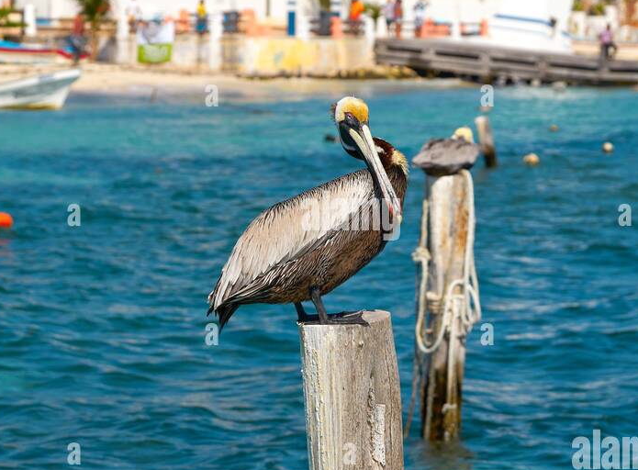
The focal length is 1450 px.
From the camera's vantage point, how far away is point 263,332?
18.4m

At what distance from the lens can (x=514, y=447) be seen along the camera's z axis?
13759 millimetres

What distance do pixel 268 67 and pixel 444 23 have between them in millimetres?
11389

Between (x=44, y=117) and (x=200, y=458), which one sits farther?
(x=44, y=117)

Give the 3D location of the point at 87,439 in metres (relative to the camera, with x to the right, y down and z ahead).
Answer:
(-2.24, 1.98, 14.13)

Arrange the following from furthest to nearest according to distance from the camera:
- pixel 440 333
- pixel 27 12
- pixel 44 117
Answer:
pixel 27 12, pixel 44 117, pixel 440 333

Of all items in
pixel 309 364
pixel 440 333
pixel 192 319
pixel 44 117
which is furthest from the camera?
pixel 44 117

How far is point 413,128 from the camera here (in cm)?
3929

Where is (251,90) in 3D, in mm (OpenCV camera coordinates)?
(-2301, -4902, 49463)

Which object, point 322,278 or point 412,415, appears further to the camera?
point 412,415

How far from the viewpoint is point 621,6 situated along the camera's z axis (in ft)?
232

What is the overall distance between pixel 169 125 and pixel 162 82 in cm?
797

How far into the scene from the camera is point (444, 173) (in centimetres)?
1239

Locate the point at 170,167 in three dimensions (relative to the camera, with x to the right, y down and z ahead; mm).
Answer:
(-3374, -1530, 33112)

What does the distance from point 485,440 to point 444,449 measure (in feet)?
2.08

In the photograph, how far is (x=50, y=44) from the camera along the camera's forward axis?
162ft

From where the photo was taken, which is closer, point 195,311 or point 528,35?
point 195,311

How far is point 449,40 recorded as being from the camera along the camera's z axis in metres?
54.9

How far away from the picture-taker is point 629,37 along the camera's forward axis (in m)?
66.1

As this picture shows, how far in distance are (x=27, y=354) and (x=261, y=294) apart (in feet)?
36.7

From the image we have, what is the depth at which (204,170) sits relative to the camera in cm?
3291

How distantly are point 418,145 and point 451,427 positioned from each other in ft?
74.5

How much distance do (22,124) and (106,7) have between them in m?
13.0
